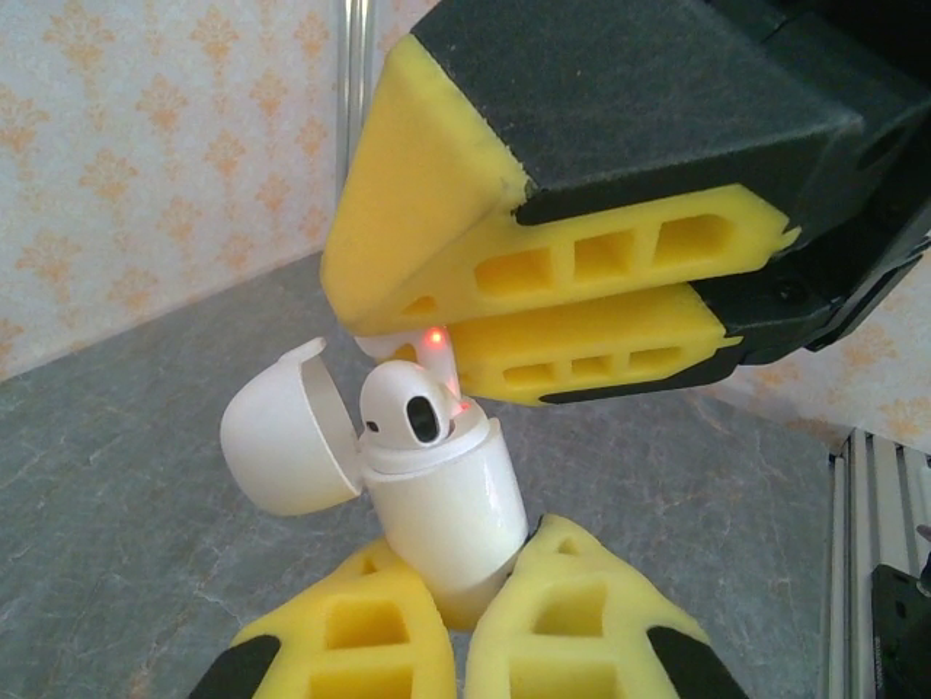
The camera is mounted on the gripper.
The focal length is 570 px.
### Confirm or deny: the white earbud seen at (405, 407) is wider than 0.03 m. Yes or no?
No

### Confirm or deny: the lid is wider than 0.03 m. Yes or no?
No

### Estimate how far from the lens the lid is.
0.069 m

